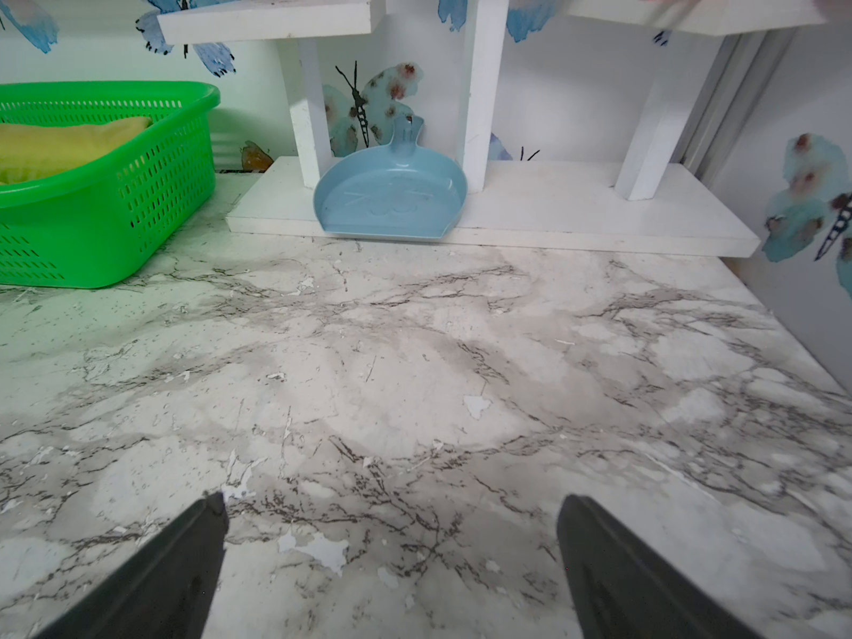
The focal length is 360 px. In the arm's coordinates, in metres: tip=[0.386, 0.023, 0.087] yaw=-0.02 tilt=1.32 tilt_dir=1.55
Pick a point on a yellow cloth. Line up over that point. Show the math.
Yellow cloth: pixel (13, 152)
Where the gripper would land: (388, 606)
Gap right in the picture ≈ -0.275 m
Gap up in the picture ≈ 0.234 m
Picture right, in the arm's axes = (cos(yaw), sin(yaw)) = (cos(-0.02), sin(-0.02)) = (1.000, -0.020)
Picture up, in the arm's axes = (-sin(yaw), cos(yaw)) = (0.020, 1.000)
Move = gap right × picture right + gap up × picture up = -0.275 × (1.000, -0.020) + 0.234 × (0.020, 1.000) = (-0.270, 0.240) m
Goal = tip + move = (0.386, 0.023) + (-0.270, 0.240) = (0.116, 0.263) m
Distance to move = √((-0.270)² + 0.240²) = 0.361 m
Lined up before moving (within 0.02 m)? 0.361 ≥ 0.02, so no
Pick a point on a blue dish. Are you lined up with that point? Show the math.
Blue dish: pixel (392, 191)
Where the gripper would land: (388, 606)
Gap right in the picture ≈ 0.007 m
Gap up in the picture ≈ 0.314 m
Picture right, in the arm's axes = (cos(yaw), sin(yaw)) = (cos(-0.02), sin(-0.02)) = (1.000, -0.020)
Picture up, in the arm's axes = (-sin(yaw), cos(yaw)) = (0.020, 1.000)
Move = gap right × picture right + gap up × picture up = 0.007 × (1.000, -0.020) + 0.314 × (0.020, 1.000) = (0.013, 0.314) m
Goal = tip + move = (0.386, 0.023) + (0.013, 0.314) = (0.399, 0.337) m
Distance to move = √(0.013² + 0.314²) = 0.314 m
Lined up (within 0.02 m)? 0.314 ≥ 0.02, so no
